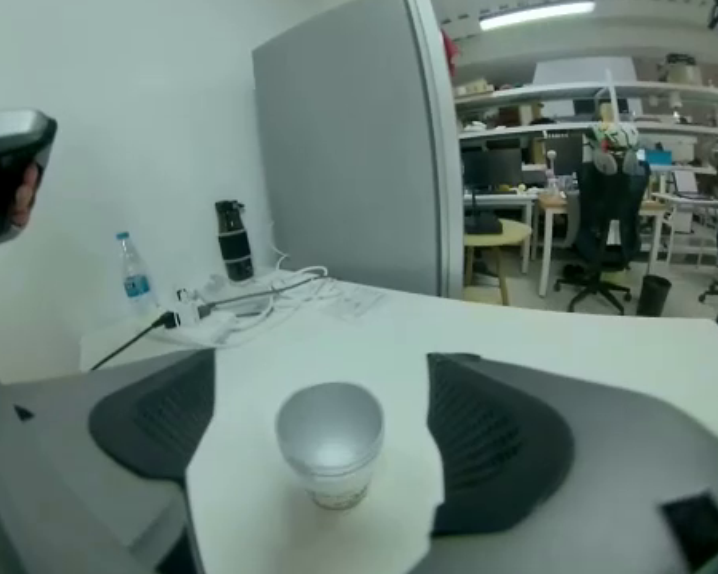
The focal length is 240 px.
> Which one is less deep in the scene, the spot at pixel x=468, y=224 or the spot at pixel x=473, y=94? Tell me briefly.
Closer: the spot at pixel x=468, y=224
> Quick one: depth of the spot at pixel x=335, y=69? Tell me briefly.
The spot at pixel x=335, y=69 sits about 45.6 cm away.
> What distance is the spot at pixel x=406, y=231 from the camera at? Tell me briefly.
It's 59.2 cm away.
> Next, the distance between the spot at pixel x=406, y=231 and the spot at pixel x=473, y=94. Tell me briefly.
Approximately 274.7 cm.
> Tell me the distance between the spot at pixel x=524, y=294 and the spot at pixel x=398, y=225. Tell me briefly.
They're about 188.9 cm apart.
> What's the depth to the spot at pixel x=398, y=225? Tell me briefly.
Somewhere near 59.2 cm.
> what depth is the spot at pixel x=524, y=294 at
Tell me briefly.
The depth is 193.1 cm.
